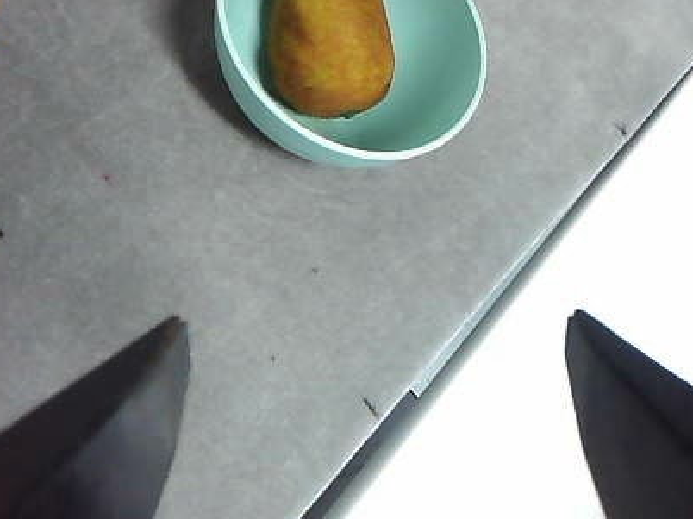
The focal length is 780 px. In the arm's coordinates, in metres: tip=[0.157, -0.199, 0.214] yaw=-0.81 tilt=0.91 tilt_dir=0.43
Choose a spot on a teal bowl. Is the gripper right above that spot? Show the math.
Teal bowl: at (430, 102)
Where the gripper would land: (178, 466)
Offset right in the picture ≈ 0.088 m
Offset up in the picture ≈ 0.151 m
Picture right, in the arm's axes = (cos(yaw), sin(yaw)) = (cos(-0.81), sin(-0.81)) = (0.689, -0.724)
Picture up, in the arm's axes = (-sin(yaw), cos(yaw)) = (0.724, 0.689)
Move = offset right · picture right + offset up · picture up = 0.088 · (0.689, -0.724) + 0.151 · (0.724, 0.689) = (0.170, 0.040) m
Target = tip + move = (0.157, -0.199) + (0.170, 0.040) = (0.327, -0.159) m
Distance to move = √(0.170² + 0.040²) = 0.175 m
Lined up (within 0.02 m)? 0.175 ≥ 0.02, so no
